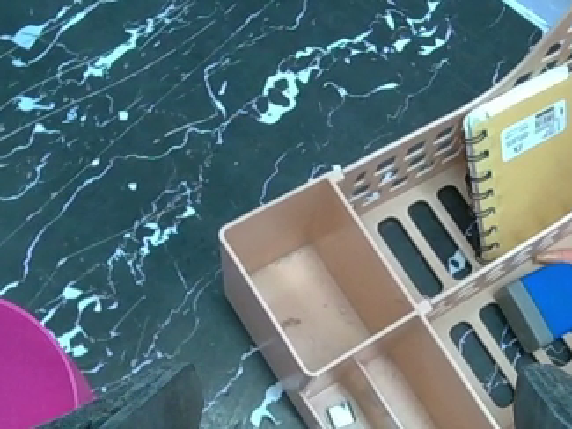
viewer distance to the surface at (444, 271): 0.424 metres
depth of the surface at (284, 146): 0.457 metres
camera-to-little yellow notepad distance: 0.395 metres
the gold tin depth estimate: gold tin not visible
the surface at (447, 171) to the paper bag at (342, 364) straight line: not found
